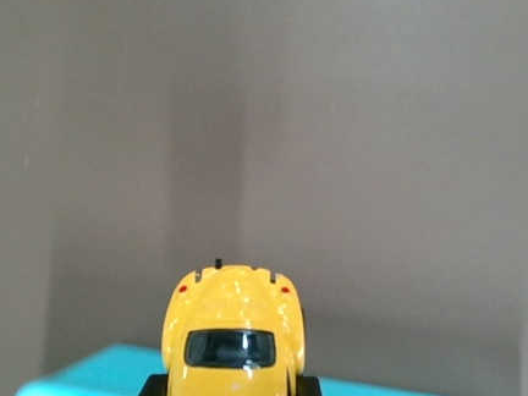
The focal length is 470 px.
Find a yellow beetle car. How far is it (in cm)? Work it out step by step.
Location: (232, 345)
Edges: (168, 392), (295, 392)
Span in pixels = 295 − 168 = 127 px
Physical span ≈ 3.8 cm
Distance = focal length × physical span ÷ span in pixels = 470 × 3.8 ÷ 127 = 14.1 cm
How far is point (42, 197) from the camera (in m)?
0.334
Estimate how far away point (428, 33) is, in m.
0.315
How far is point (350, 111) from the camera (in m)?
0.321
